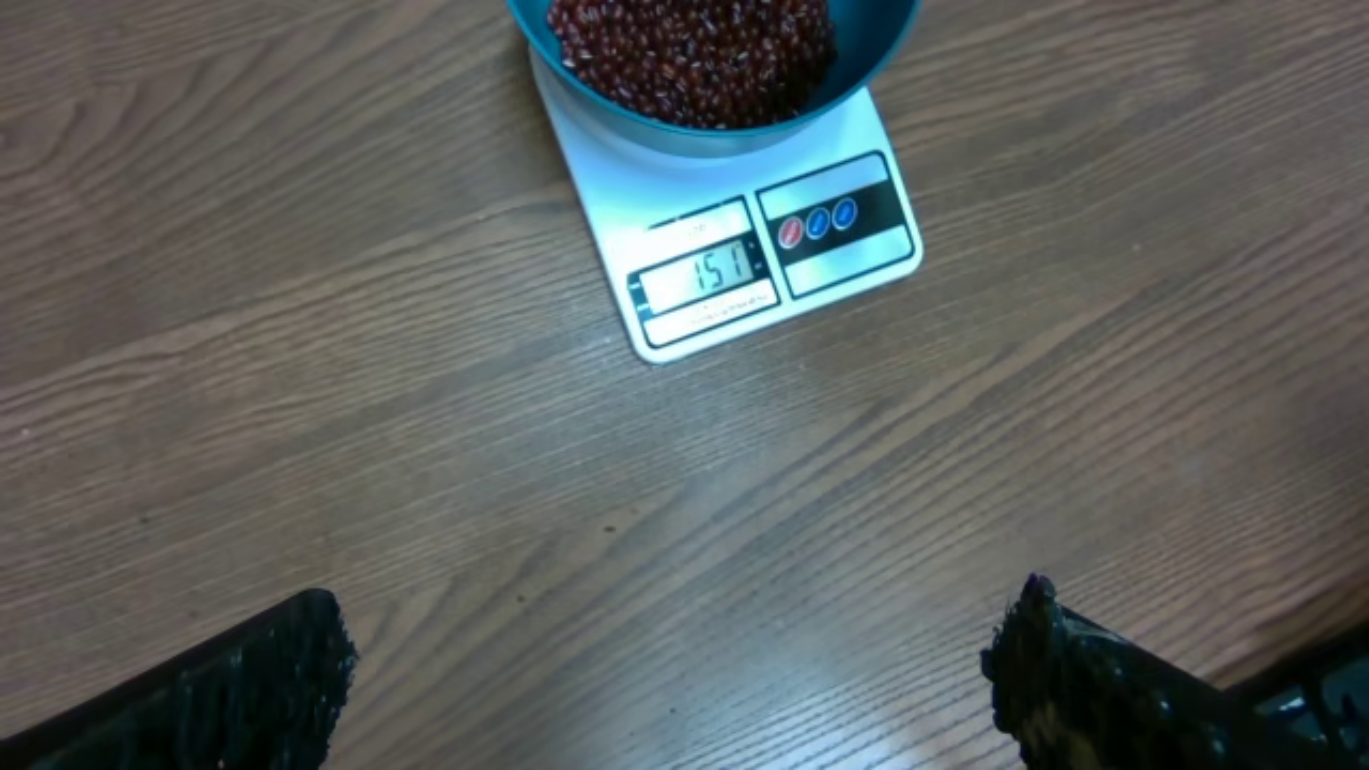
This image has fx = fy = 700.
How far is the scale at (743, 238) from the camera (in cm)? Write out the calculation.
Real size ~ 15.0 cm
Edges: (587, 212), (875, 108)
Size in the image = sqrt((875 - 587)**2 + (212 - 108)**2) = 306 px
Depth = focal length * real size / size in the image = 700 * 15.0 / 306 = 34.3 cm
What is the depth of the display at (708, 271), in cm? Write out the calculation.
Real size ~ 5.2 cm
Edges: (647, 294), (748, 258)
Size in the image = sqrt((748 - 647)**2 + (294 - 258)**2) = 107 px
Depth = focal length * real size / size in the image = 700 * 5.2 / 107 = 34.0 cm
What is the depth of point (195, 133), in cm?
33.8
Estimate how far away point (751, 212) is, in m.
0.335
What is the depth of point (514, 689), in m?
0.327
